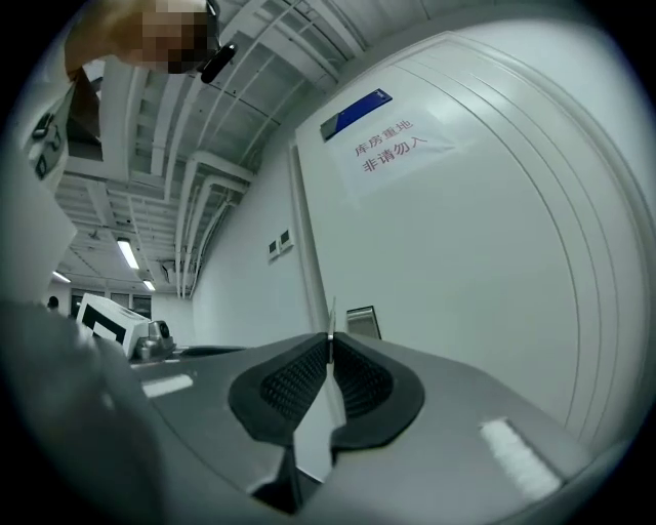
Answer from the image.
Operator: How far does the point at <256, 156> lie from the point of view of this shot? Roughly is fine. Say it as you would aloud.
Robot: One hundred six centimetres
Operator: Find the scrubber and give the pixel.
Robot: Scrubber not found
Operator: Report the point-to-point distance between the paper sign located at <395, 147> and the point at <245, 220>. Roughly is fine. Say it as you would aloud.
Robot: One hundred five centimetres
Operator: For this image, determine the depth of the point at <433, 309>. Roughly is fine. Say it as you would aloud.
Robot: Twenty-six centimetres
